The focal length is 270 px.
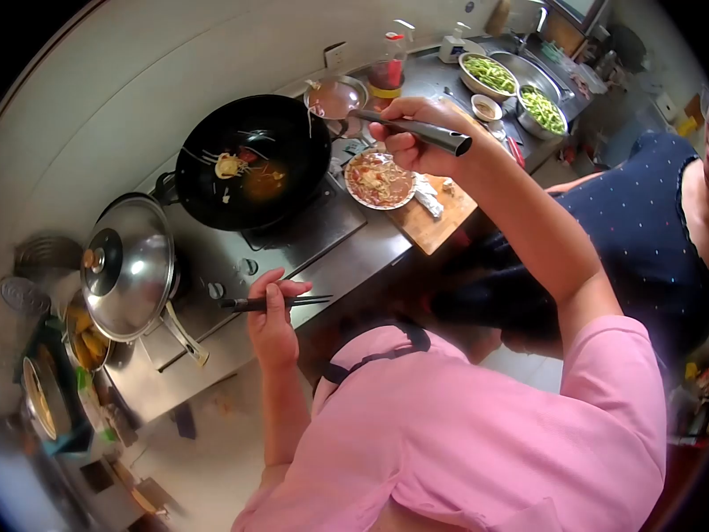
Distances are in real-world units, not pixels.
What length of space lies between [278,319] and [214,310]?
52.9 centimetres

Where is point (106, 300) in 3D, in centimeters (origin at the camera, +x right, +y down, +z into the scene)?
(-55.9, 8.1, 42.3)

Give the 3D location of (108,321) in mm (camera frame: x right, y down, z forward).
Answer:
(-569, 131, 430)

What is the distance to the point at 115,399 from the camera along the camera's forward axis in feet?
1.71

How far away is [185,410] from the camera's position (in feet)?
3.76

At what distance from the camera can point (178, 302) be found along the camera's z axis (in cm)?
65.6

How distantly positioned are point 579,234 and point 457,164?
163 millimetres

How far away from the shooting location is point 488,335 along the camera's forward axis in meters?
1.34

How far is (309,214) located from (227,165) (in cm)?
25.1

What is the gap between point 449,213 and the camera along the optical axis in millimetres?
700

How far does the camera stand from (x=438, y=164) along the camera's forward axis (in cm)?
25.1

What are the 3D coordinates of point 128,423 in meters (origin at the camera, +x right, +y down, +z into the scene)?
(-0.665, 0.482, 0.499)

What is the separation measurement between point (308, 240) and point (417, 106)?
1.610 feet

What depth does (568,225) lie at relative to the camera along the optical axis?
22.2cm

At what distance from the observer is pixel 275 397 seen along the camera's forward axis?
321 millimetres

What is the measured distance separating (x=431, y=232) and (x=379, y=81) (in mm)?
467

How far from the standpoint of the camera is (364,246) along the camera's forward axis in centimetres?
69.2
